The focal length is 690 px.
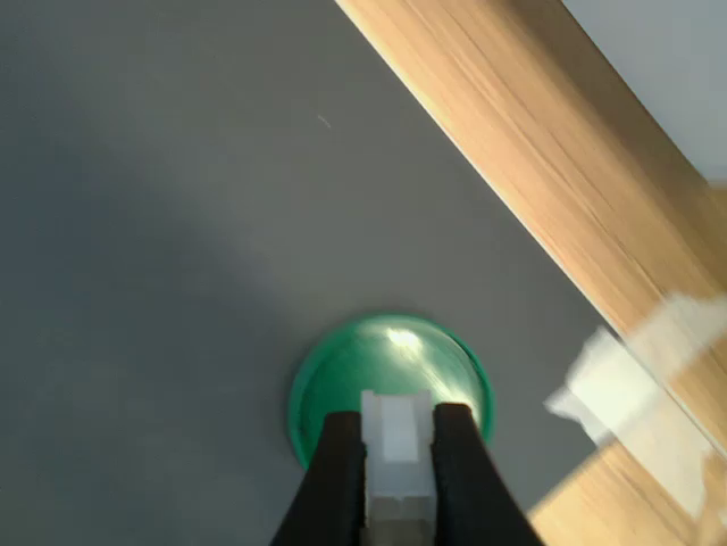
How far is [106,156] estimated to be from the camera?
277 millimetres

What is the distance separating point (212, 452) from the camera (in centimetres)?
29.1

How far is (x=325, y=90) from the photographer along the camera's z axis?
289mm

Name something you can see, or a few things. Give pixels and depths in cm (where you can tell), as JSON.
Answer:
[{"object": "white terminal", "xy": [395, 446]}, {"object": "lid", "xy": [342, 380], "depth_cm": 29.5}]

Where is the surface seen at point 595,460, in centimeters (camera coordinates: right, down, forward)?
(10.5, 8.5, 31.7)

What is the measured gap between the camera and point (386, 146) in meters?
0.294

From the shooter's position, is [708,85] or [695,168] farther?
[695,168]

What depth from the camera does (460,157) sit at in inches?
11.76

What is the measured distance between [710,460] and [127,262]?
277 mm

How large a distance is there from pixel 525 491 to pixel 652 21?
20.2 cm

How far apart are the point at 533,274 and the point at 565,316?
0.96 inches

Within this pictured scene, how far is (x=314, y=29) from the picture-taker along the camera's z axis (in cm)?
28.6

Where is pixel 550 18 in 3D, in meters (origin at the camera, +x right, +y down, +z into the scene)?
(0.080, -0.110, 0.300)

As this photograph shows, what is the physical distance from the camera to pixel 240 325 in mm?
289

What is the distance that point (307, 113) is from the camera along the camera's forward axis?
28.8 centimetres

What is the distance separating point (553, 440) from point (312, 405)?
0.111m

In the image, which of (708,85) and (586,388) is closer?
(708,85)
